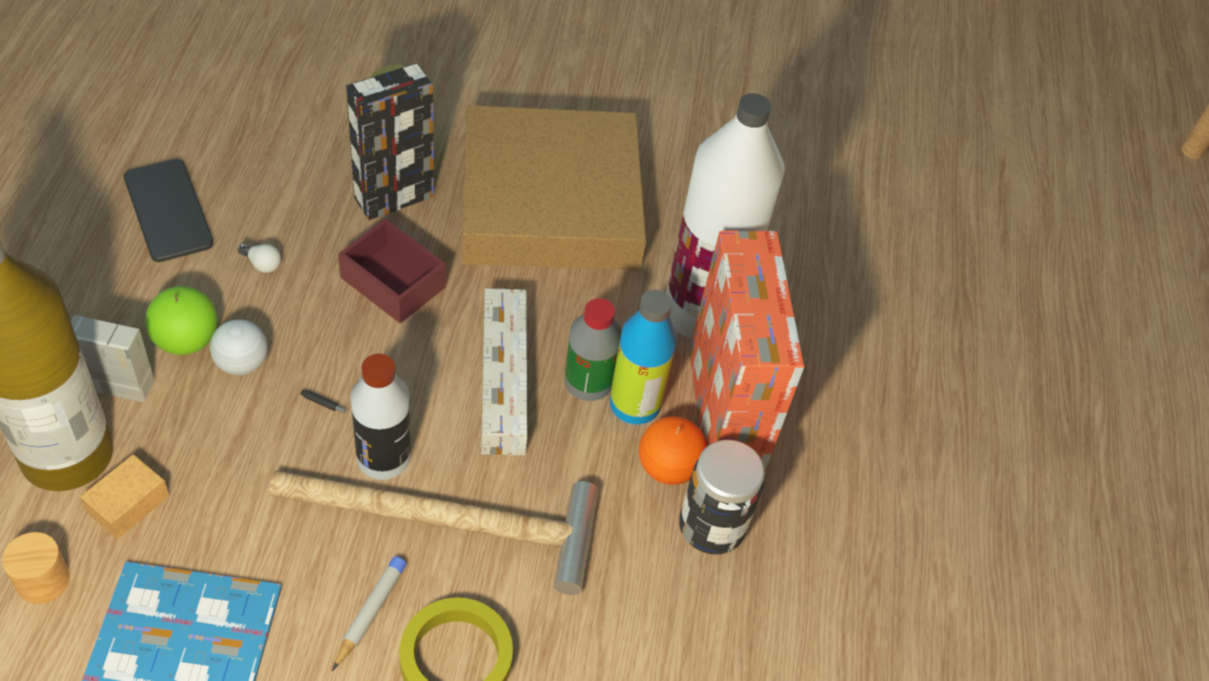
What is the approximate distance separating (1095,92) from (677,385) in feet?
2.541

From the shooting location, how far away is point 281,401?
1.369 metres

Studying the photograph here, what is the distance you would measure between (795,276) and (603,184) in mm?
245

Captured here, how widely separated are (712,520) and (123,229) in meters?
0.733

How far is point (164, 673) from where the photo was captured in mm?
1177

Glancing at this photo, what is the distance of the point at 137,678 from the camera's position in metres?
1.172

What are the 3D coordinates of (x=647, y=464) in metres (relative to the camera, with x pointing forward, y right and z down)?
(1.324, 0.042, 0.122)

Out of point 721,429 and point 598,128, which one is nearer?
point 721,429

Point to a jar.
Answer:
[721, 497]

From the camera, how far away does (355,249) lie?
57.25 inches

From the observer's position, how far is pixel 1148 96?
1.792m

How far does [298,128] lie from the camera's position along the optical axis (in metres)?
1.601

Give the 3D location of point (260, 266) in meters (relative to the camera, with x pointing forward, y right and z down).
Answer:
(1.447, -0.371, -0.080)

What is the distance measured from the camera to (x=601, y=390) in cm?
139.6

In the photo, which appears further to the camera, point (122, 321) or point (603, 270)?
point (603, 270)

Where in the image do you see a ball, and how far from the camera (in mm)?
[238, 346], 1342 mm

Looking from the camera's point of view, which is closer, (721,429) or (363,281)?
(721,429)

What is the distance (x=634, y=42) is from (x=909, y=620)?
2.771 ft

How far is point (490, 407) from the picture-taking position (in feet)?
4.408
